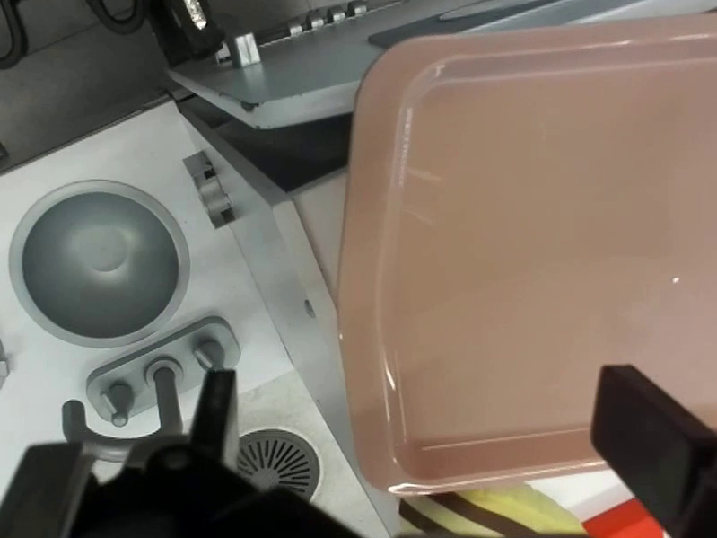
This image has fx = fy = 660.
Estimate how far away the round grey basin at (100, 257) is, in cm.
59.0
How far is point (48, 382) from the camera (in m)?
0.642
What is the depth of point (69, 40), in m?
0.908
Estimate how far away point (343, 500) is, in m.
1.314
